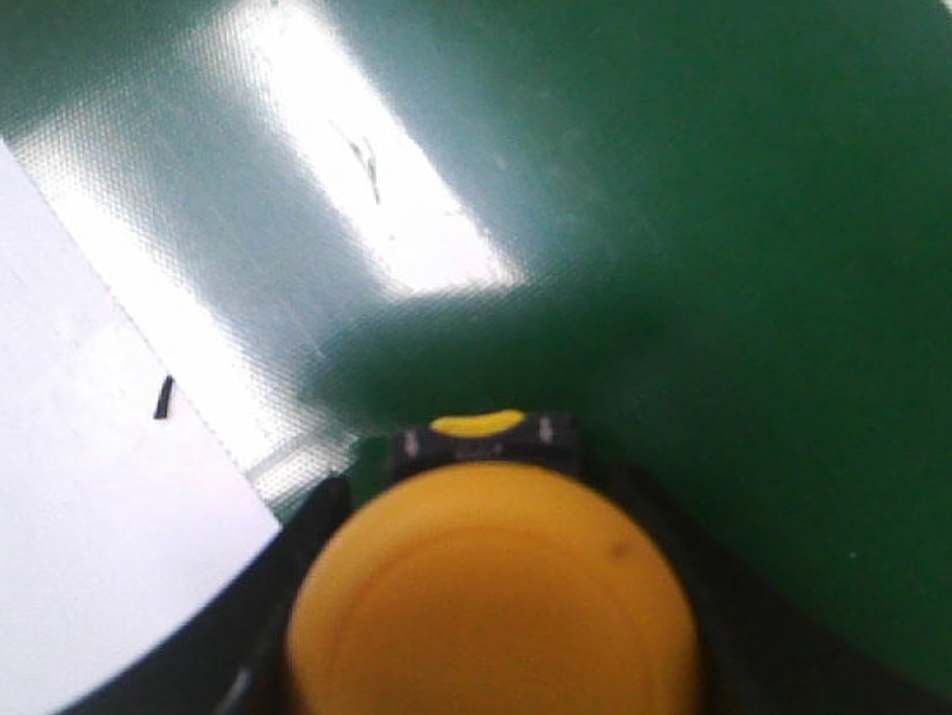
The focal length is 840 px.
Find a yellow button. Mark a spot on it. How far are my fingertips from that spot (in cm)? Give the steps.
Where the fingertips would meet: pixel (495, 540), depth ≈ 11.7 cm
Yellow button: pixel (488, 604), depth ≈ 7.9 cm
Forward = object depth − fingertip depth = 7.9 − 11.7 = -3.8 cm
Right of the fingertips ≈ -0.2 cm
Down from the fingertips ≈ -0.4 cm
Straight-line distance = √(forward² + right² + down²) = √((-3.8)² + (-0.2)² + (-0.4)²) = 3.8 cm
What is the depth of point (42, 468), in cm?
22.8
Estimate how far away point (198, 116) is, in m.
0.153
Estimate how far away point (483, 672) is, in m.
0.077
